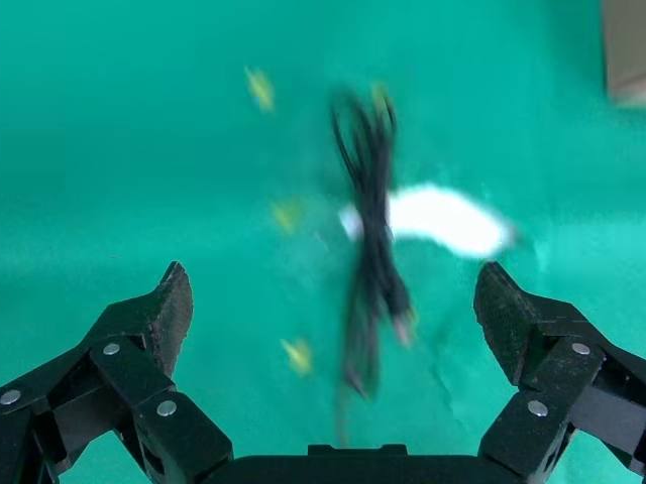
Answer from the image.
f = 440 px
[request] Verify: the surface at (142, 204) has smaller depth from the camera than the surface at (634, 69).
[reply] Yes
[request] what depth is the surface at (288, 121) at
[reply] 23.3 cm
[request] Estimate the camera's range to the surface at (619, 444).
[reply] 9.7 cm
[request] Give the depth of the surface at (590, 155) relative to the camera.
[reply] 28.1 cm
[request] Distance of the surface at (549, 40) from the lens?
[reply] 27.8 cm
